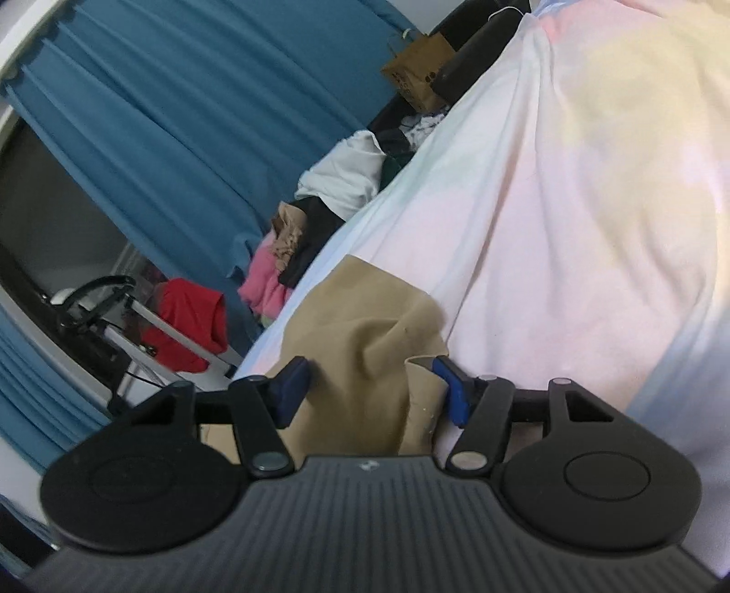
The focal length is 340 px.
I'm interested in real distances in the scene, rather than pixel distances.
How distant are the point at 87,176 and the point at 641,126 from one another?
1.55 m

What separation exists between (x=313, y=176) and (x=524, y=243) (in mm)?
867

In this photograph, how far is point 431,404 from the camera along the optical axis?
0.356 ft

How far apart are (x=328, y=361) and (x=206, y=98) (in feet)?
4.50

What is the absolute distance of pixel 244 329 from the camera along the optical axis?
1114mm

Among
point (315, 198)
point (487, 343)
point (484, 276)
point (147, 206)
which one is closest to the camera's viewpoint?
point (487, 343)

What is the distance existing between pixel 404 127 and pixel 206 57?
2.892ft

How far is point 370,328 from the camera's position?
13.8 cm

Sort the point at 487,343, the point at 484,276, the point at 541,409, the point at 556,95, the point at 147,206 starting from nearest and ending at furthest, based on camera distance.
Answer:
the point at 541,409
the point at 487,343
the point at 484,276
the point at 556,95
the point at 147,206

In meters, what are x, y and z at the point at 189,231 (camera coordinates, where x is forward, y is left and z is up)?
(1.128, 0.677, 0.196)

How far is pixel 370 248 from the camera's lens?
26.5 cm

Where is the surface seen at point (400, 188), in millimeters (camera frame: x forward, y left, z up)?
(320, -29, 92)

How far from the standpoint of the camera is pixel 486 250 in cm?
17.3

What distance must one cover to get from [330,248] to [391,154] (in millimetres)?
560

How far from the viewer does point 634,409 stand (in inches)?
2.89

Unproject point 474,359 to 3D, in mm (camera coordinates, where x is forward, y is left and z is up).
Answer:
(136, -43, -32)

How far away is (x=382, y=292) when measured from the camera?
6.38 inches

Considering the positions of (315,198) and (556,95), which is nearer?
(556,95)

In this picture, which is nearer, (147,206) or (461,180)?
(461,180)

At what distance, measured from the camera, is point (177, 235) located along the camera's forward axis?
112.0cm

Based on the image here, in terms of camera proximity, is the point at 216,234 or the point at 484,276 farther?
the point at 216,234

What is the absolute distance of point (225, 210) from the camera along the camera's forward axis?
1.18 metres
